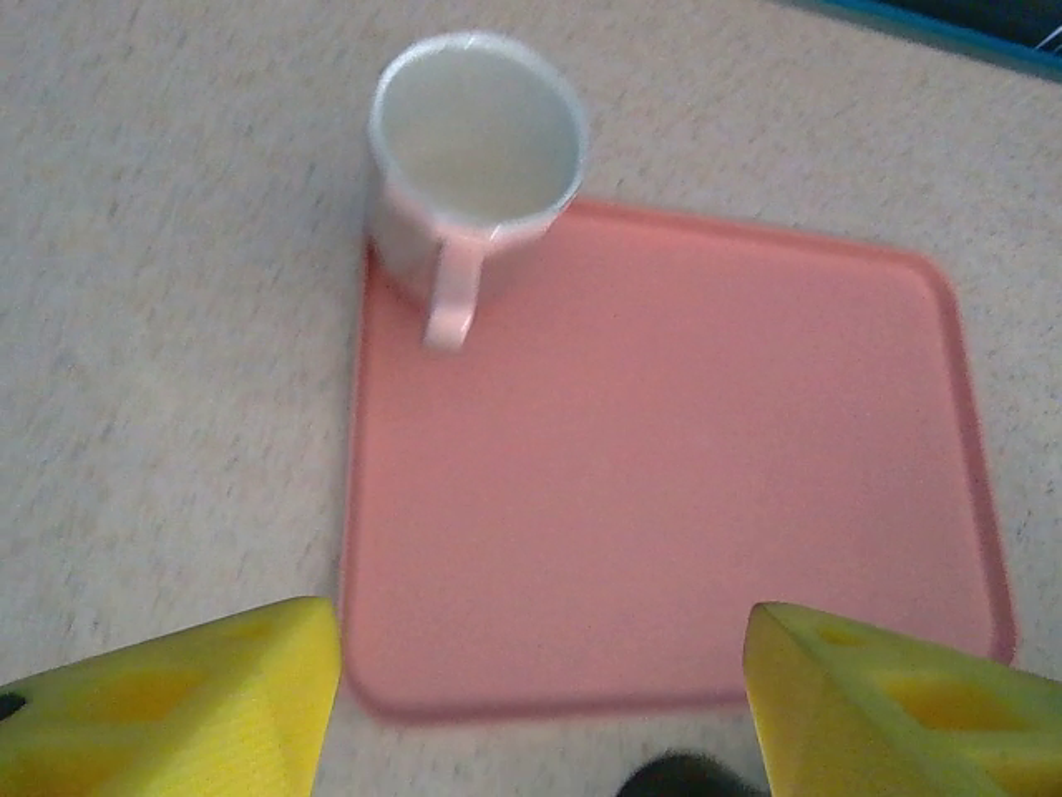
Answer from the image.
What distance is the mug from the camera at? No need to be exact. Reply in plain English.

The distance from the camera to the mug comes out to 26 centimetres.

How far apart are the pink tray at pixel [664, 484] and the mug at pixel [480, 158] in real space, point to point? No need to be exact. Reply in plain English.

The direct distance between the pink tray and the mug works out to 19 centimetres.

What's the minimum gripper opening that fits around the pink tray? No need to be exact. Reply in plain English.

The span of the pink tray from edge to edge is 27 centimetres.

